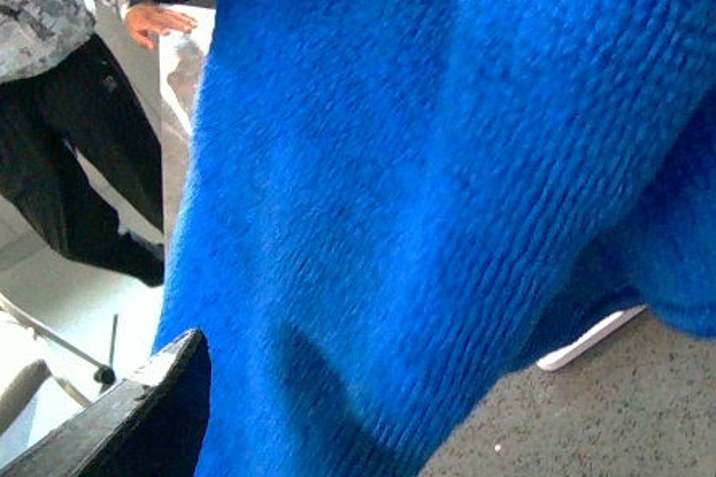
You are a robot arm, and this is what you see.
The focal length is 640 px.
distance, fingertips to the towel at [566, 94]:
5 centimetres
